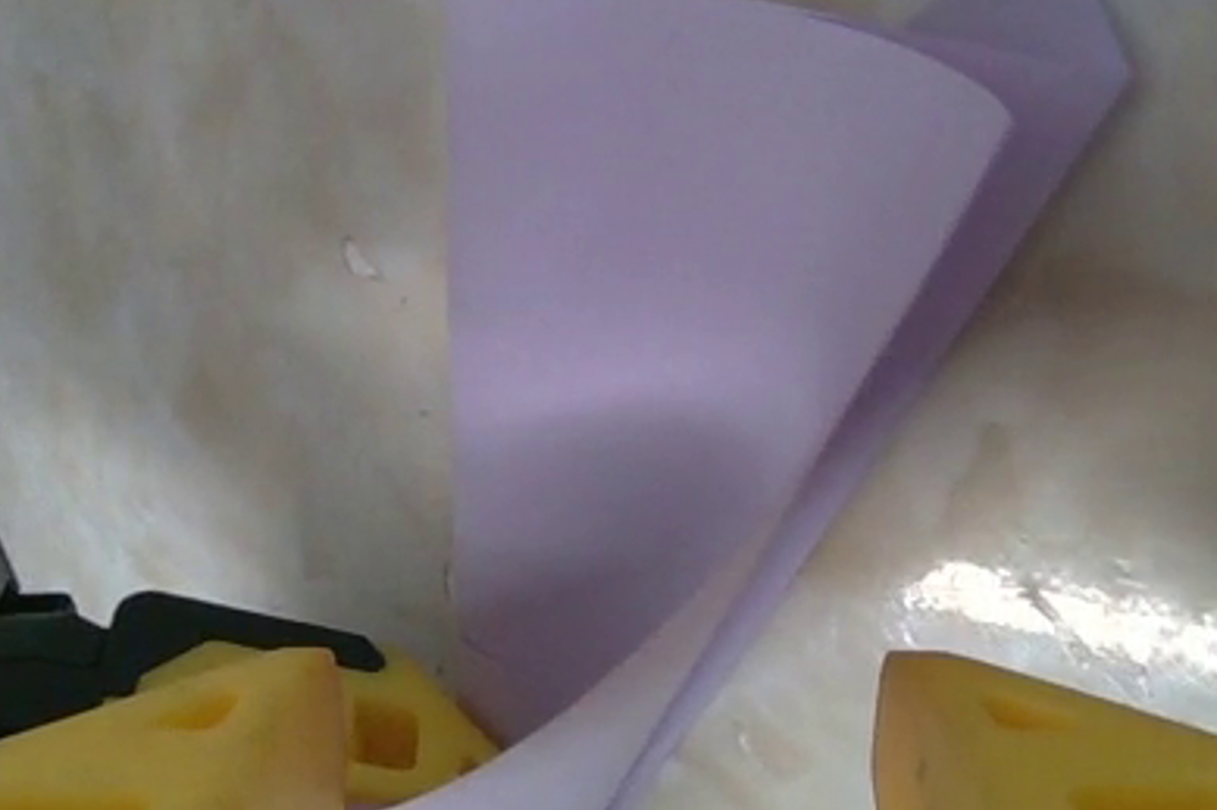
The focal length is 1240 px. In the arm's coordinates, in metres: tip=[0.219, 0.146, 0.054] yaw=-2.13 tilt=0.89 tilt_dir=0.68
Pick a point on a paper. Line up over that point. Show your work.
Paper: pixel (739, 217)
Going straight down, the gripper lands at: (950, 546)
Offset right in the picture ≈ -0.027 m
Offset up in the picture ≈ 0.030 m
Picture right, in the arm's axes = (cos(yaw), sin(yaw)) = (cos(-2.13), sin(-2.13)) = (-0.531, -0.848)
Picture up, in the arm's axes = (-sin(yaw), cos(yaw)) = (0.848, -0.531)
Move = offset right × picture right + offset up × picture up = -0.027 × (-0.531, -0.848) + 0.030 × (0.848, -0.531) = (0.040, 0.007) m
Target = tip + move = (0.219, 0.146) + (0.040, 0.007) = (0.259, 0.153) m
Distance to move = √(0.040² + 0.007²) = 0.041 m
Lined up before moving (within 0.02 m)? 0.041 ≥ 0.02, so no
